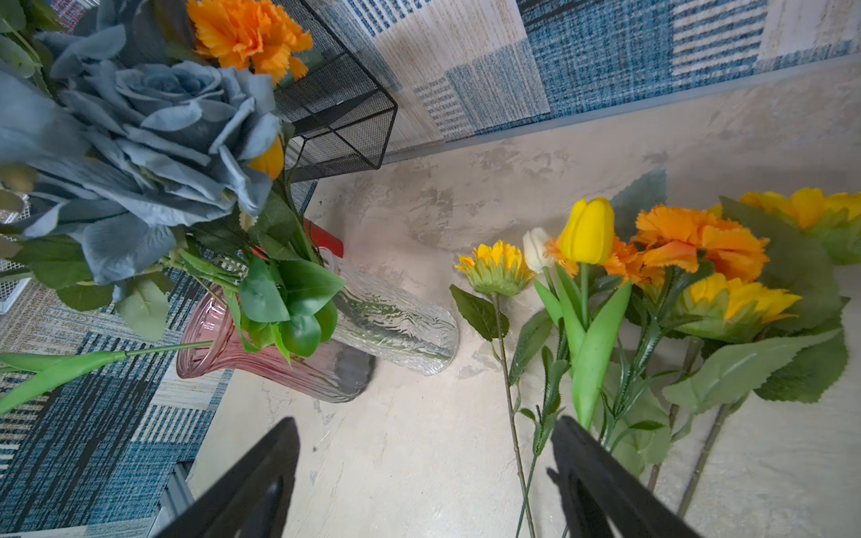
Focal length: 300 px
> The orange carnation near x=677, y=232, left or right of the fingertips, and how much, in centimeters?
right by 16.9
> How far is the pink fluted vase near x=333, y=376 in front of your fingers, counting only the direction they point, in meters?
0.237
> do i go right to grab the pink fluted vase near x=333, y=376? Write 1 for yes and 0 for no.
0
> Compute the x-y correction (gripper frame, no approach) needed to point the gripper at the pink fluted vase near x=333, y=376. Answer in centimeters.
left by 12.6, down by 21.5
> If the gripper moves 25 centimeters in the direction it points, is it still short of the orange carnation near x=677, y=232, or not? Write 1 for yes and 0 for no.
0
